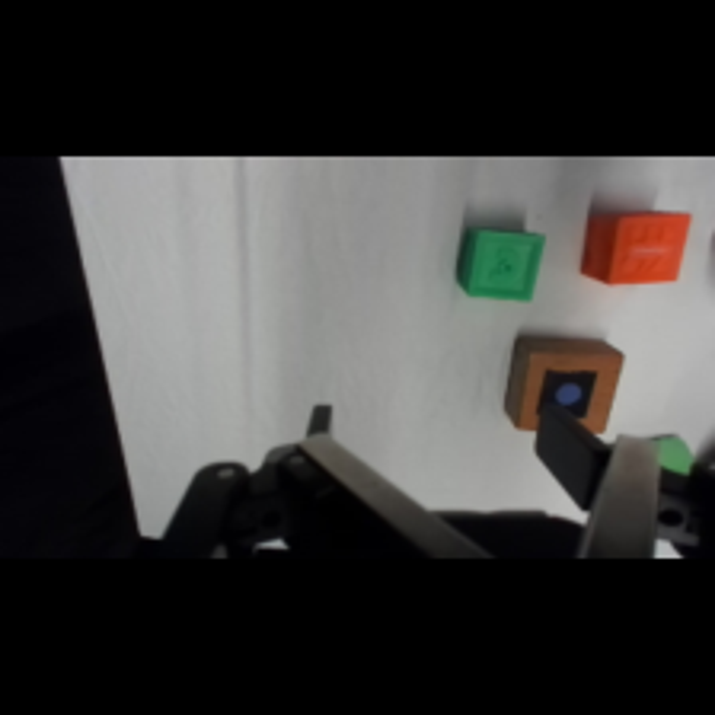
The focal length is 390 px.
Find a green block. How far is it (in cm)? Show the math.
Position in the image: (502, 263)
Edge pixels: (492, 298), (504, 229)
Size in the image = √((504 - 492)² + (298 - 229)²) = 70 px
True size ≈ 5.8 cm
Depth = focal length · true size / size in the image = 390 · 5.8 / 70 = 32.3 cm
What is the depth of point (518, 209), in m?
0.357
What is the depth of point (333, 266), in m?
0.386
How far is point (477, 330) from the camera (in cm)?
39.8
